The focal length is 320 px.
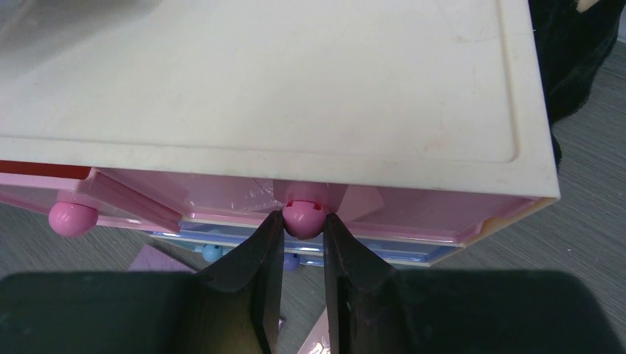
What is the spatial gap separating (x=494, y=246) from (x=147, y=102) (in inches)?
12.62

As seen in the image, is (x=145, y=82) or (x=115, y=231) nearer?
(x=145, y=82)

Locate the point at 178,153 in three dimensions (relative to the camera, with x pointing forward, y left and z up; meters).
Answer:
(0.106, 0.044, 0.009)

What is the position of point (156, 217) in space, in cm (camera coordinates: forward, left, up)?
(15.7, 7.5, -1.8)

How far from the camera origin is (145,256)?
34.3cm

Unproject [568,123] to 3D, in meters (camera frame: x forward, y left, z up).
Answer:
(0.344, -0.282, 0.063)

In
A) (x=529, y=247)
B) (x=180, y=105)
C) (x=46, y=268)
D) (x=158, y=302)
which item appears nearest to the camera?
(x=158, y=302)

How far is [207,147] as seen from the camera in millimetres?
107

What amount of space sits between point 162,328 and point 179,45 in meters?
0.119

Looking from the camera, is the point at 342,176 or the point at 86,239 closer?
the point at 342,176

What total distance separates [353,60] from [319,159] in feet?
0.135

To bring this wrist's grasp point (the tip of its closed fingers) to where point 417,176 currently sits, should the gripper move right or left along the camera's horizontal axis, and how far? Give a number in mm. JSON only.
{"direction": "right", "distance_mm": 35}

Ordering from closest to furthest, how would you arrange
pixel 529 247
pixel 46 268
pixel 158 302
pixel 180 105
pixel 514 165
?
1. pixel 158 302
2. pixel 514 165
3. pixel 180 105
4. pixel 529 247
5. pixel 46 268

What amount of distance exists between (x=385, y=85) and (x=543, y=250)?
29.3 centimetres

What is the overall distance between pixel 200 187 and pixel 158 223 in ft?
0.161

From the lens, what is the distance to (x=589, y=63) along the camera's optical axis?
0.976 feet

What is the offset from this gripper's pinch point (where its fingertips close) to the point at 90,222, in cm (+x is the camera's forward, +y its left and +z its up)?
(0.1, 10.1, -0.2)

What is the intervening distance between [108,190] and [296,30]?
0.096 m

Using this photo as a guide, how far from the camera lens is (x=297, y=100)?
0.111 metres

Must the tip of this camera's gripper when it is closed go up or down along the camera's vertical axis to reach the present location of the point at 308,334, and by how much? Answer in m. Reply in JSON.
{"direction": "down", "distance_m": 0.126}

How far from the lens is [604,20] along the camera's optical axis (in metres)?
0.266

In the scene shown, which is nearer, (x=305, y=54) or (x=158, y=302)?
(x=158, y=302)

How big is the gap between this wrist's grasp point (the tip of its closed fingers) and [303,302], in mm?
190

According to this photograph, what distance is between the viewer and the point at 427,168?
0.313 ft

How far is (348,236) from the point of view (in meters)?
0.108

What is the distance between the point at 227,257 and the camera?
3.59 inches

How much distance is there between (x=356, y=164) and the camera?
0.099 meters
